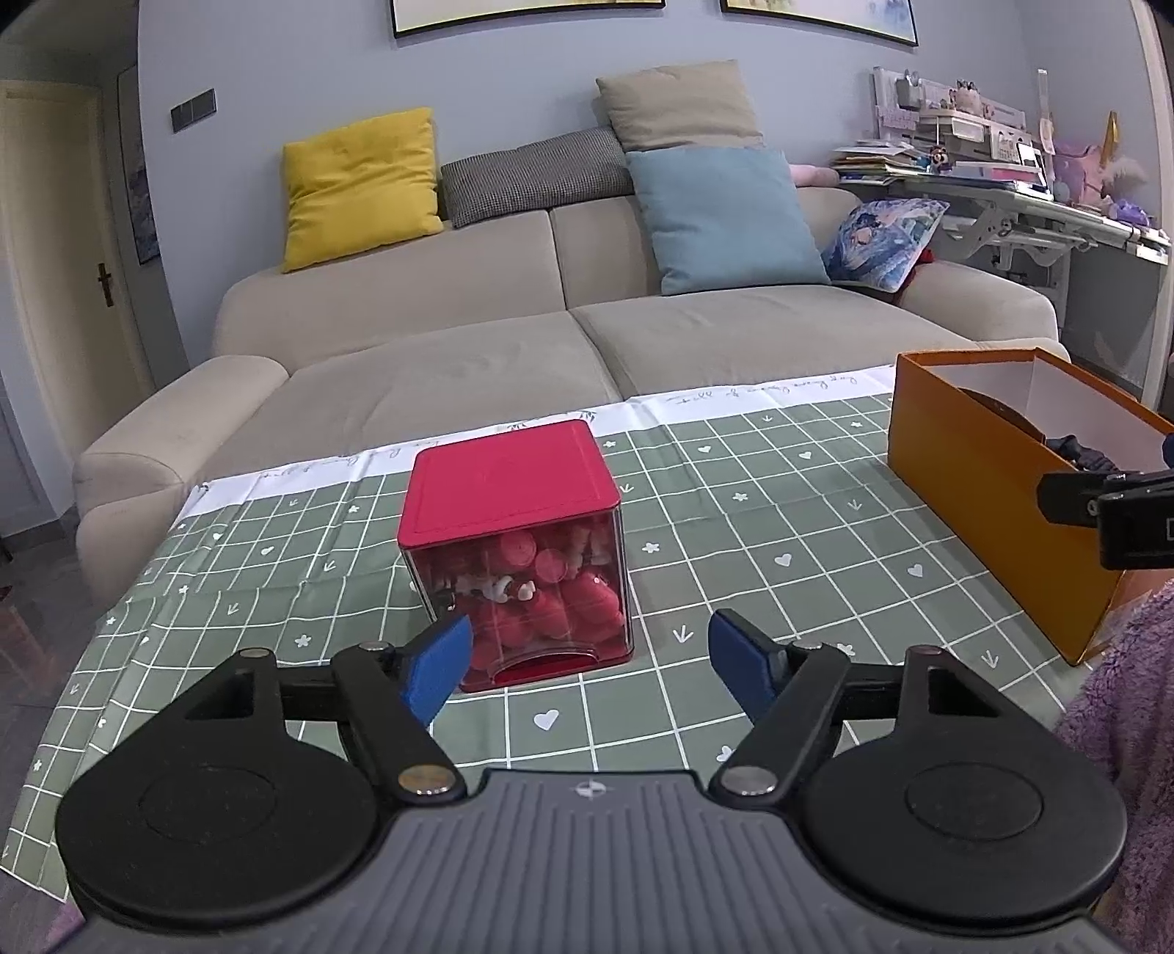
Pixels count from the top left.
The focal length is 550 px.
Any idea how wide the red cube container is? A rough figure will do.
115 millimeters, roughly.
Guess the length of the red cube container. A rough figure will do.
Approximately 162 millimeters.
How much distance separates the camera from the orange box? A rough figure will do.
The camera is 356 millimeters from the orange box.
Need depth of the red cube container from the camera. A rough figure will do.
Somewhere near 280 millimeters.
